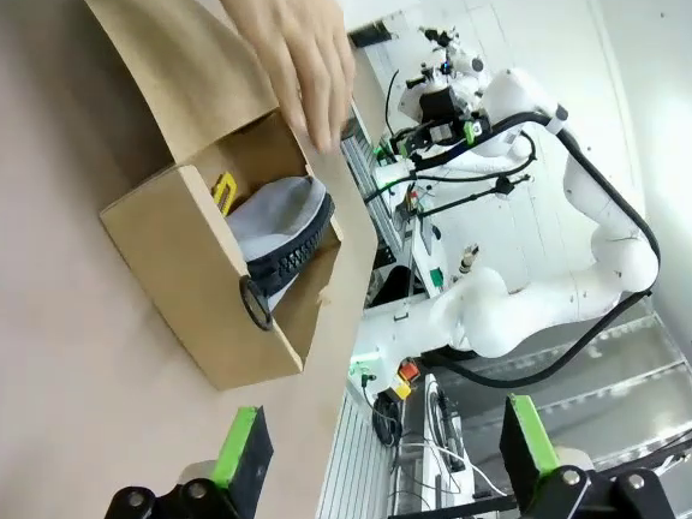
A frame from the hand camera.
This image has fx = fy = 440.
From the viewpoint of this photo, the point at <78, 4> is 30 cm away.
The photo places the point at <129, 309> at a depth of 30 cm.
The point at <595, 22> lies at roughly 249 cm from the camera.
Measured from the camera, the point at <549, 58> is 271 cm away.
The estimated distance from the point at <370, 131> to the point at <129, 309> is 178 cm.
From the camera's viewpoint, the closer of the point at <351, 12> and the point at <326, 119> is the point at <326, 119>.
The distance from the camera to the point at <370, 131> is 194 cm.
